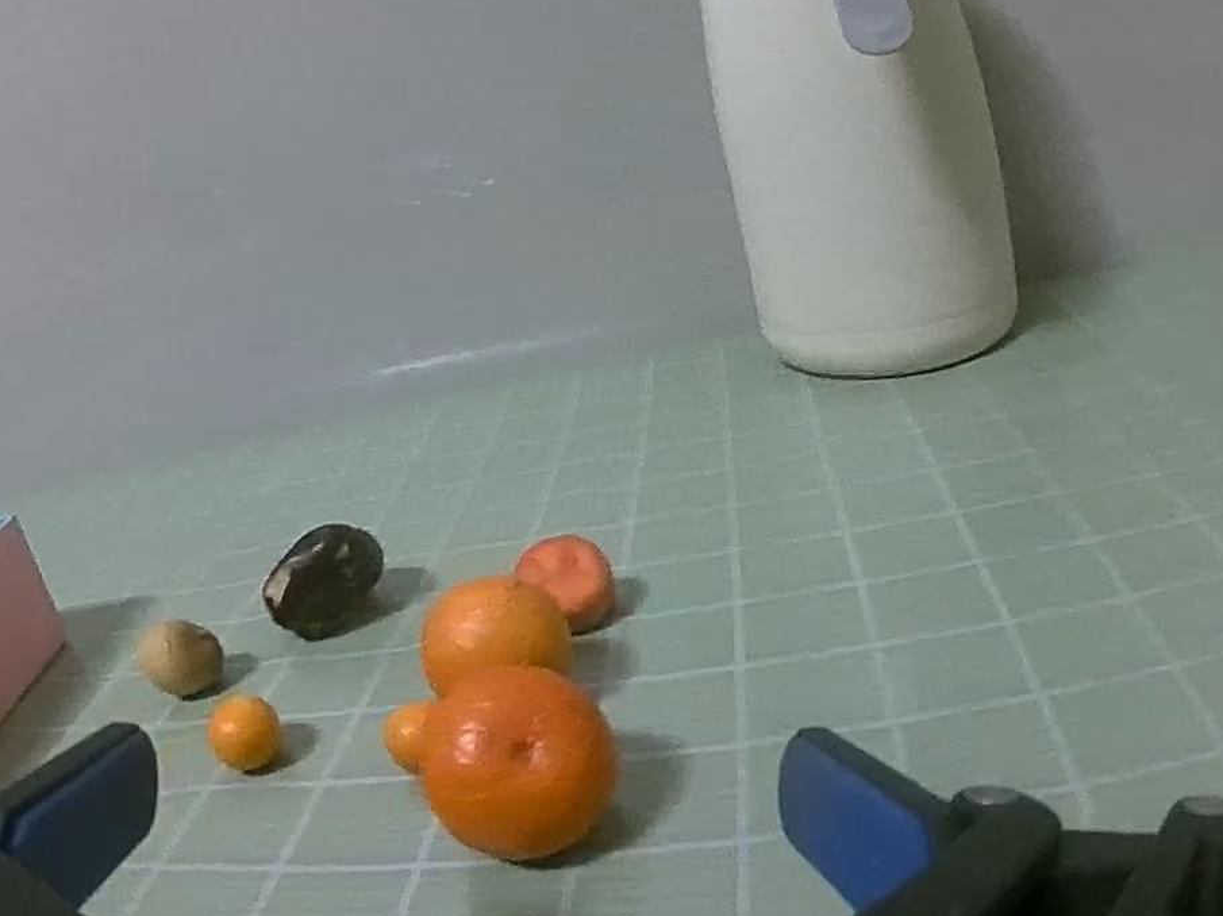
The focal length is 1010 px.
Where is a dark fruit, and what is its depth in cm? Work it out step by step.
Location: (323, 580)
Opposite edges: (291, 632), (354, 527)
Apparent span = √((354 - 291)² + (632 - 527)²) = 122 px
Physical span ≈ 4.2 cm
Depth = focal length × physical span / apparent span = 1010 × 4.2 / 122 = 34.8 cm
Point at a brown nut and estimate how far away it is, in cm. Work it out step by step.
Location: (179, 655)
Opposite edges: (135, 659), (226, 659)
Apparent span = 226 - 135 = 91 px
Physical span ≈ 3.1 cm
Depth = focal length × physical span / apparent span = 1010 × 3.1 / 91 = 34.4 cm
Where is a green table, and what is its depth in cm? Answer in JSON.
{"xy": [1104, 595], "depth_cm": 23.4}
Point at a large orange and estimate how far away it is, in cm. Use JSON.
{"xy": [522, 759], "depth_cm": 20.2}
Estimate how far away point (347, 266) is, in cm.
59.9
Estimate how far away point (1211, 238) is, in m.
0.453
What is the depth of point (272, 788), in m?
0.268
